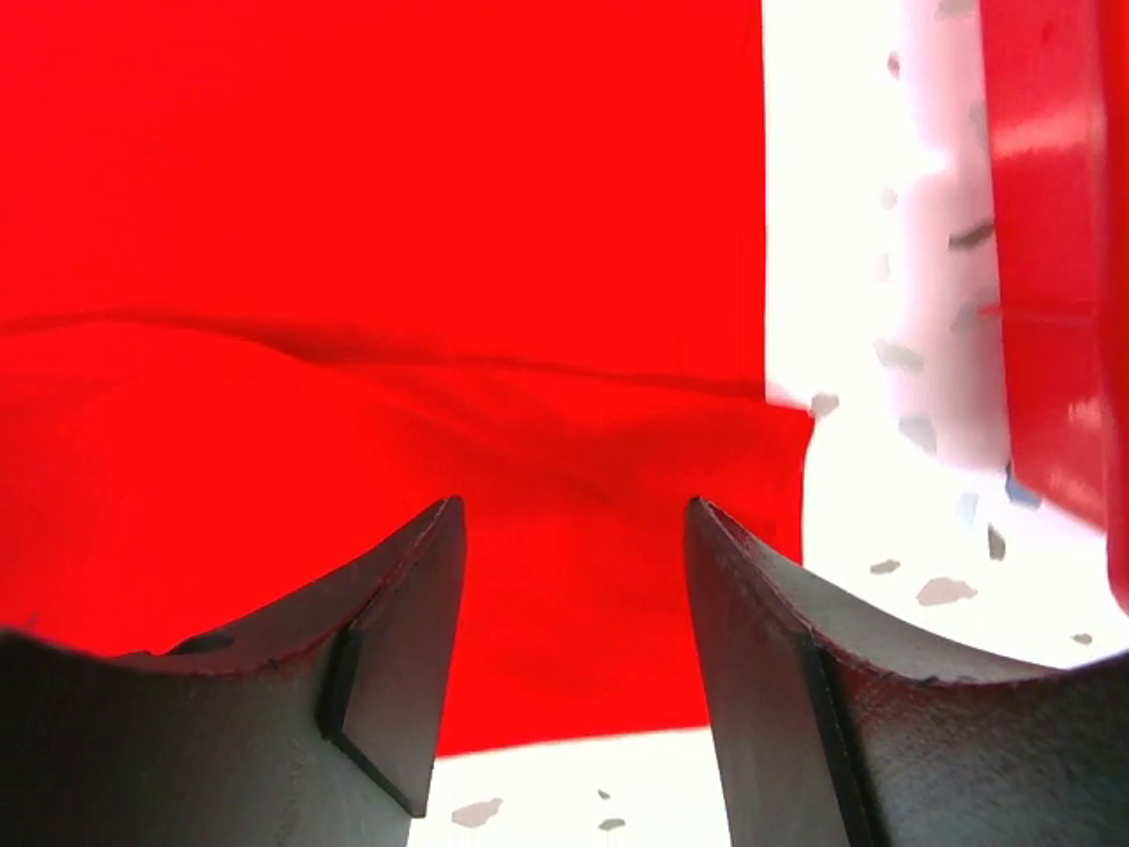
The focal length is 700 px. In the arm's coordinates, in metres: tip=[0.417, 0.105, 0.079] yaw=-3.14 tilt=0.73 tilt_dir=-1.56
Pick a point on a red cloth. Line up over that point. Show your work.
Red cloth: at (350, 263)
Going straight down, the gripper lands at: (575, 462)
Offset right in the picture ≈ -0.066 m
Offset up in the picture ≈ 0.059 m
Picture right, in the arm's axes = (cos(yaw), sin(yaw)) = (cos(-3.14), sin(-3.14)) = (-1.000, -0.002)
Picture up, in the arm's axes = (-sin(yaw), cos(yaw)) = (0.002, -1.000)
Move = offset right · picture right + offset up · picture up = -0.066 · (-1.000, -0.002) + 0.059 · (0.002, -1.000) = (0.066, -0.059) m
Target = tip + move = (0.417, 0.105) + (0.066, -0.059) = (0.483, 0.046) m
Length of the move = √(0.066² + (-0.059)²) = 0.089 m
Lined up to begin with (within 0.02 m)? 0.089 ≥ 0.02, so no
